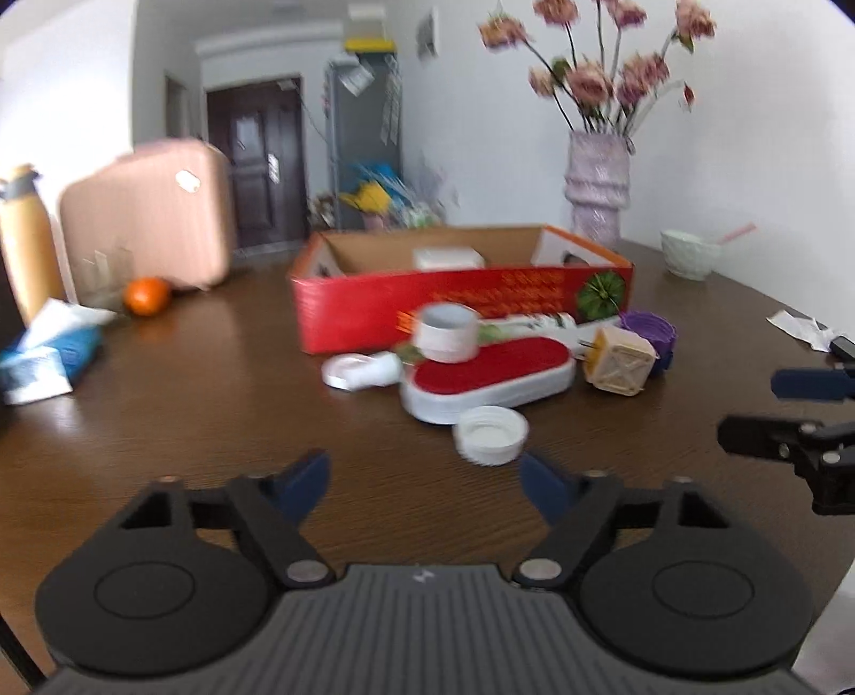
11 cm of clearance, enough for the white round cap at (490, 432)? yes
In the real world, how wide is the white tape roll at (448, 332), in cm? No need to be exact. 4 cm
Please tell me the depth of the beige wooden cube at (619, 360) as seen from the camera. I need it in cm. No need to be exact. 26 cm
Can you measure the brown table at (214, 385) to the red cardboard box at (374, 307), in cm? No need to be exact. 16 cm
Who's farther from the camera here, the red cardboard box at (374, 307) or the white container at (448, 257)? the white container
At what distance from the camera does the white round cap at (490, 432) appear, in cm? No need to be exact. 23 cm
